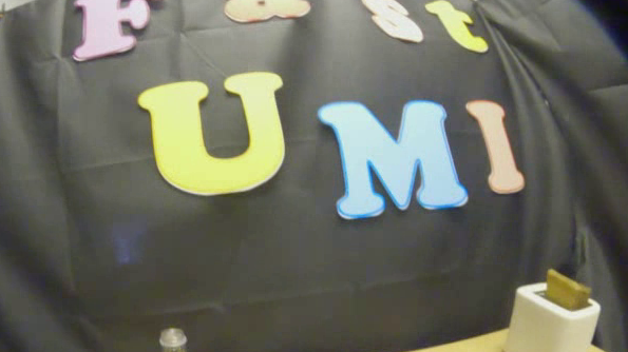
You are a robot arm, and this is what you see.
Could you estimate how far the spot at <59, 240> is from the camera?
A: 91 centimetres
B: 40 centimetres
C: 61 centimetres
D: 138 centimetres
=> C: 61 centimetres
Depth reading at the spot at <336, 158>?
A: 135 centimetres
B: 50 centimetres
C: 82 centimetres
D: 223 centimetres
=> C: 82 centimetres
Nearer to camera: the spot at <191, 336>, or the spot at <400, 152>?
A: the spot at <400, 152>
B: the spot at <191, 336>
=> B: the spot at <191, 336>
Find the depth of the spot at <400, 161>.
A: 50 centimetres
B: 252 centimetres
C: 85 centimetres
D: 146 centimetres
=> C: 85 centimetres
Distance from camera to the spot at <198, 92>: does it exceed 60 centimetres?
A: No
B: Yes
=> B: Yes
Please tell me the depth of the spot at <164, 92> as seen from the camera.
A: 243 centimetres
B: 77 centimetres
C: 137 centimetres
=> B: 77 centimetres
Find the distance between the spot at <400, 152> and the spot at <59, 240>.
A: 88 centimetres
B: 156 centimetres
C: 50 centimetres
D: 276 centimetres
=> A: 88 centimetres
